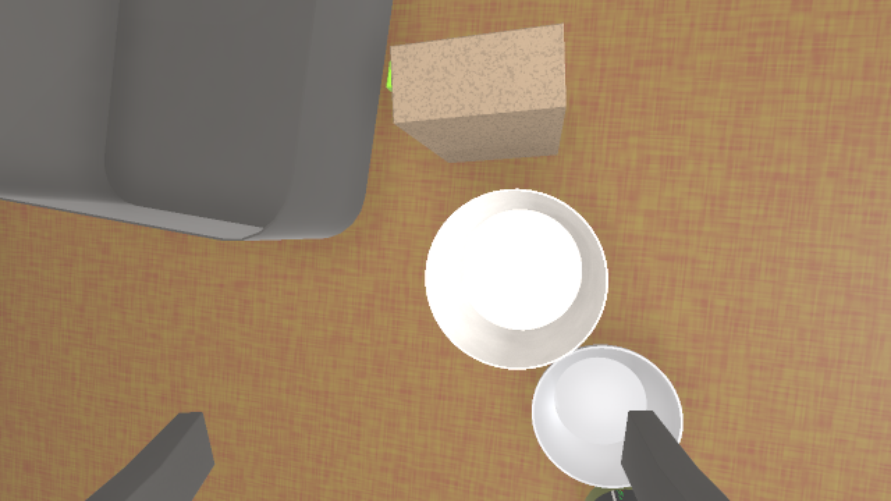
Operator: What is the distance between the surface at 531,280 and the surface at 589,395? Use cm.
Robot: 10 centimetres.
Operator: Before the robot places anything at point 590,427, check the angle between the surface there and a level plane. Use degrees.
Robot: 0°.
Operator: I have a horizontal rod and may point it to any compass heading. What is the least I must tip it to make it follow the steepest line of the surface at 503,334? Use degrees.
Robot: 83°.
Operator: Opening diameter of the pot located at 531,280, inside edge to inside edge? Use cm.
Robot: 11 centimetres.
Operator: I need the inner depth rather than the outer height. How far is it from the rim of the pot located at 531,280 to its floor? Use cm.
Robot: 7 centimetres.
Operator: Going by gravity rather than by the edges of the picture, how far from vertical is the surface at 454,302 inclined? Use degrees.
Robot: 6°.
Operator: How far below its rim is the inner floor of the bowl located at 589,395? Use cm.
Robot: 3 centimetres.
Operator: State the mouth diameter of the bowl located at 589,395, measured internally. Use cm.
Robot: 10 centimetres.
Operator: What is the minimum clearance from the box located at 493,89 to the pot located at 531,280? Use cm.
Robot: 3 centimetres.
